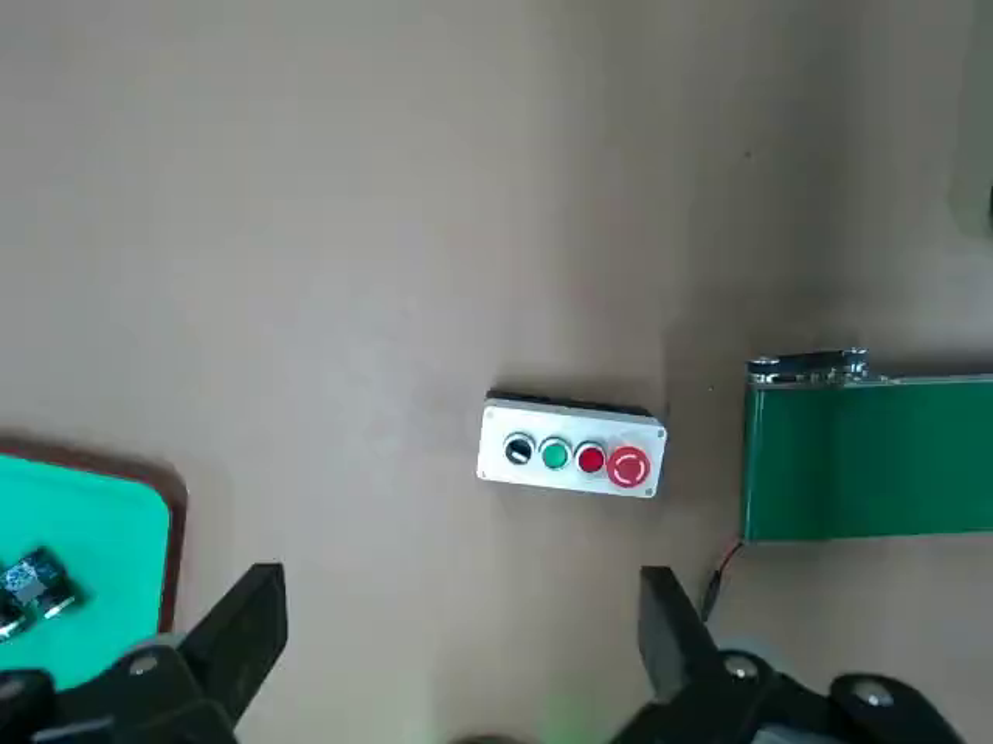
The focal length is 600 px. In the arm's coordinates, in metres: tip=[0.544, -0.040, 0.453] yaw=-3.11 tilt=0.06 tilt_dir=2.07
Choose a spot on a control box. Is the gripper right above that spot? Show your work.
Control box: at (546, 442)
Going straight down, the gripper lands at: (486, 349)
Offset right in the image ≈ 0.056 m
Offset up in the image ≈ -0.077 m
Image right, in the arm's axes = (cos(yaw), sin(yaw)) = (cos(-3.11), sin(-3.11)) = (-1.000, -0.032)
Image up, in the arm's axes = (-sin(yaw), cos(yaw)) = (0.032, -1.000)
Move = offset right * image right + offset up * image up = 0.056 * (-1.000, -0.032) + (-0.077) * (0.032, -1.000) = (-0.058, 0.075) m
Target = tip + move = (0.544, -0.040) + (-0.058, 0.075) = (0.486, 0.035) m
Distance to move = sqrt((-0.058)^2 + 0.075^2) = 0.095 m
Lined up (within 0.02 m)? 0.095 >= 0.02, so no
